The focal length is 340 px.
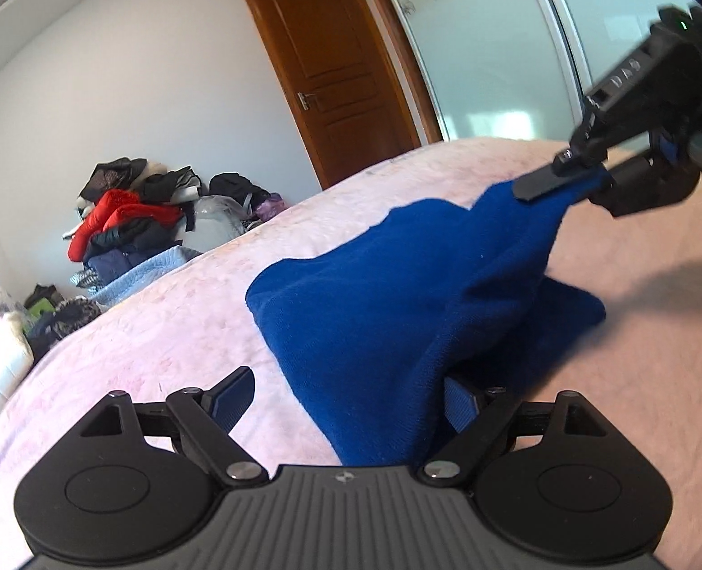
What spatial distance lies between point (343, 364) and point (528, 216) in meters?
0.127

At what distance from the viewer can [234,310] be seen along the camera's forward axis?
15.31 inches

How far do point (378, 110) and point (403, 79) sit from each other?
1.026ft

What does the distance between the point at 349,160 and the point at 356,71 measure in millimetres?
698

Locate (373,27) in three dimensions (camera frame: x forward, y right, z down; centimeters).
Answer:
(202.1, 18.3, -195.4)

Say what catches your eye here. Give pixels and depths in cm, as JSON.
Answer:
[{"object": "brown door", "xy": [343, 77], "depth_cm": 211.8}, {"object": "bed", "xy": [177, 334], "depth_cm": 38.9}, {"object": "blue garment", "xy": [393, 307], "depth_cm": 21.5}]

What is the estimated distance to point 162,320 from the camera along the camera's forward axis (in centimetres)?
44.3

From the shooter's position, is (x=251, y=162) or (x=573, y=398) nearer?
(x=573, y=398)

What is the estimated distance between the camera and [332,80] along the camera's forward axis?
2103 millimetres

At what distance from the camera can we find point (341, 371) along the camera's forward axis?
0.591ft

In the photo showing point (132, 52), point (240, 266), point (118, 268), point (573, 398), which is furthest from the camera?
point (132, 52)

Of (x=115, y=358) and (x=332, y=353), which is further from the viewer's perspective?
(x=115, y=358)

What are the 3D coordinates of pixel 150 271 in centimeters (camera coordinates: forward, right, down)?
(84.8, -57.3, -3.9)

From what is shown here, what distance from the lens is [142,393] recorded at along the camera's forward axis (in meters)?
0.296

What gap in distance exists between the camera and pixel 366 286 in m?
0.242

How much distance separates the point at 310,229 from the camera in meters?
0.551

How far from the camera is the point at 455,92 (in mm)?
1136

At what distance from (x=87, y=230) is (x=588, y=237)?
2029 millimetres
